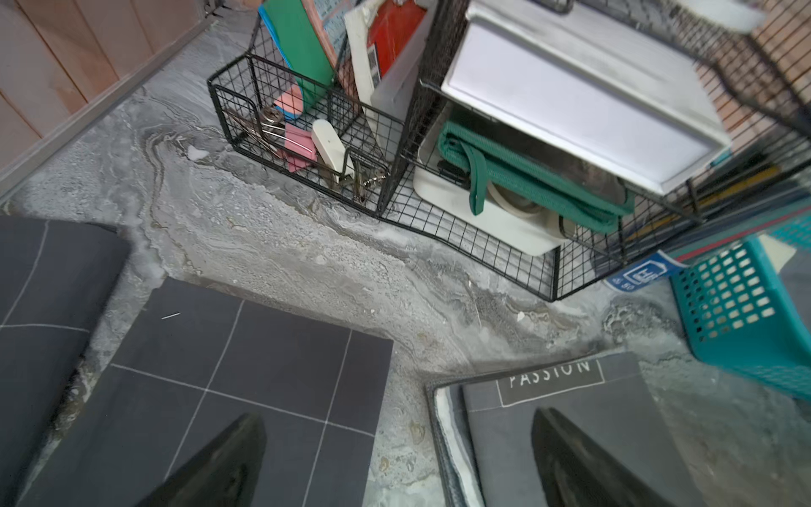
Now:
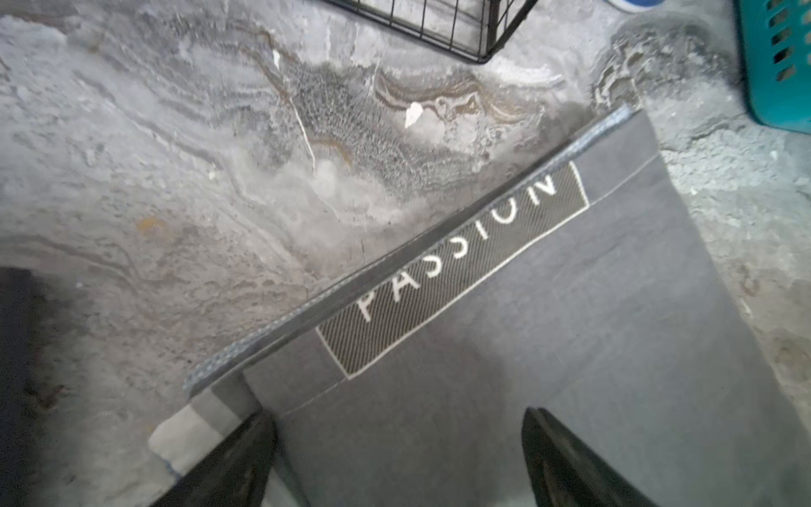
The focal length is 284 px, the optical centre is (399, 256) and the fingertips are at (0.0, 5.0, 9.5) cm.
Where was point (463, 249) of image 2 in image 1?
[547, 377]
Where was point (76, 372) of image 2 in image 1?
[390, 387]
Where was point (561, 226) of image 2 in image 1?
[592, 385]
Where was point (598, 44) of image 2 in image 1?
[604, 303]
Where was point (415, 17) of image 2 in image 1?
[524, 280]
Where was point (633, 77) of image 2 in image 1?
[623, 321]
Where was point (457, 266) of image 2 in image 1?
[545, 382]
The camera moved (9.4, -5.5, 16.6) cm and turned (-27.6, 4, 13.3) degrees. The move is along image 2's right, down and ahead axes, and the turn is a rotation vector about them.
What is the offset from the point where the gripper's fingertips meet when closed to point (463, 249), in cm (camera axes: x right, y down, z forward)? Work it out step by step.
Match in image 1: (547, 377)
Lens distortion: small
With the camera's turn undone = (547, 377) rotated by (27.6, -4, -13.3) degrees = (522, 202)
Shift in x = 522 - 463 = 59 px
Pixels from centre = 522 - 399 = 123 px
Depth = (focal length * move right - pixels from centre * move ahead) / shift = (284 * 9.4 - 123 * 16.6) / 59 = (2669.6 - 2041.8) / 59 = 627.8 / 59 = 10.6 cm
Right of the camera = (x - centre x) * depth / focal length = (463 - 399) * 10.6 / 284 = 2.4 cm
Down from the camera = (y - centre y) * depth / focal length = (249 - 256) * 10.6 / 284 = -0.3 cm
Offset = (right, down, depth) - fingertips = (2.4, -0.3, 10.6) - (0.0, 5.0, 9.5) = (2.4, -5.3, 1.1) cm
Would closing now pinch that exact spot? no
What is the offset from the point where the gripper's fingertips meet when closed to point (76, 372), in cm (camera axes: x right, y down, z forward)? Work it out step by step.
Match in image 1: (390, 387)
Lens distortion: small
With the camera's turn undone = (390, 387) rotated by (27.6, -4, -13.3) degrees = (384, 244)
Shift in x = 384 - 76 = 308 px
Pixels from centre = 384 - 399 = -15 px
Depth = (focal length * move right - pixels from centre * move ahead) / shift = (284 * 9.4 - (-15) * 16.6) / 308 = (2669.6 - (-249)) / 308 = 2918.6 / 308 = 9.5 cm
Right of the camera: about -10.8 cm
Down from the camera: about 3.6 cm
Offset = (right, down, depth) - fingertips = (-10.8, 3.6, 9.5) - (0.0, 5.0, 9.5) = (-10.8, -1.4, 0.0) cm
Would closing now pinch that exact spot? no
